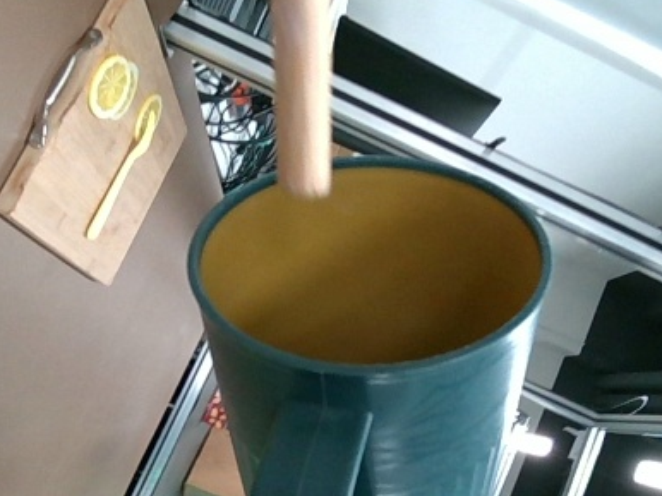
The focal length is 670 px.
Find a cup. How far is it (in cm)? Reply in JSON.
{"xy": [371, 309], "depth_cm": 19.4}
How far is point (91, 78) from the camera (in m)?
0.588
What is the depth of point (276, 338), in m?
0.186
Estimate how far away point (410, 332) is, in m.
0.196
